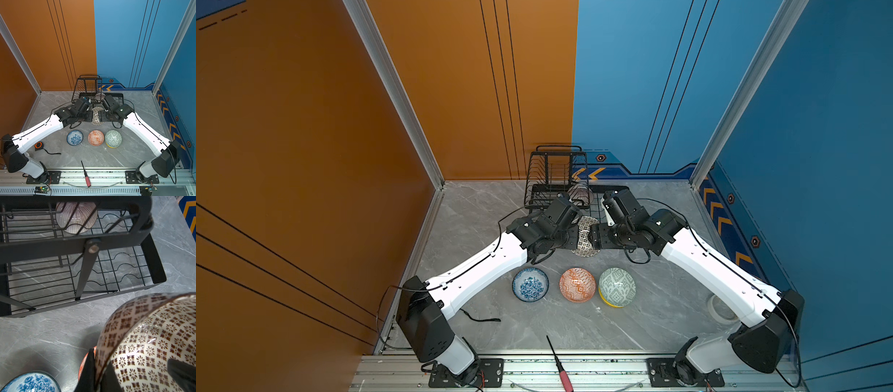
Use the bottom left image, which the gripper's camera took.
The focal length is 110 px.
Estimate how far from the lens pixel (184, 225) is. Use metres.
0.481 m
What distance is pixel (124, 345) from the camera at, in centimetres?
13.8 cm
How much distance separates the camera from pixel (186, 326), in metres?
0.108 m
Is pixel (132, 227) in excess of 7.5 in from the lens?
no
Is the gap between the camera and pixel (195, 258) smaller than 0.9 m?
yes
